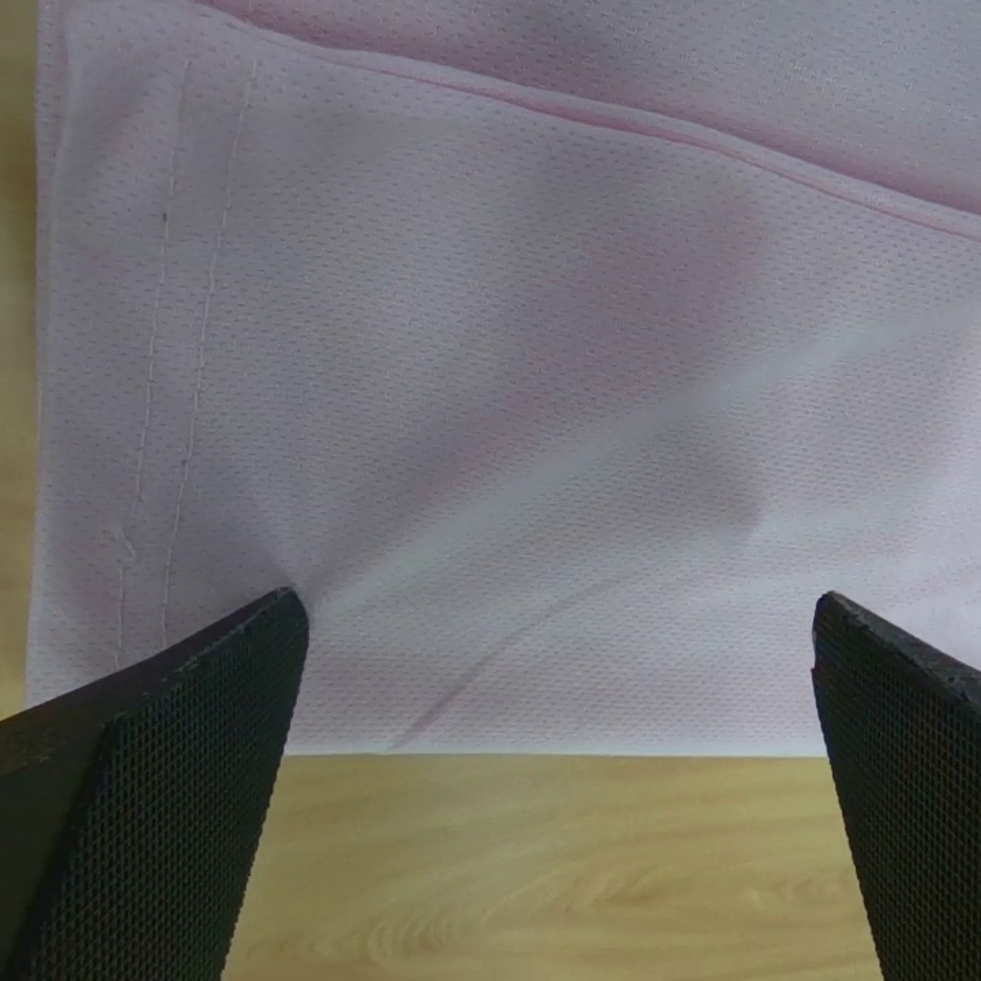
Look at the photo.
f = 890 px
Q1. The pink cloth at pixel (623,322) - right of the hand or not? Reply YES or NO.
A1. YES.

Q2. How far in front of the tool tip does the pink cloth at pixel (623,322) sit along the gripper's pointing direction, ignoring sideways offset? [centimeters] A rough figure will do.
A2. 3 centimeters in the pointing direction.

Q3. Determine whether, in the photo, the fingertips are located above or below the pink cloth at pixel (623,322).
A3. In the photo, the fingertips are below the pink cloth at pixel (623,322).

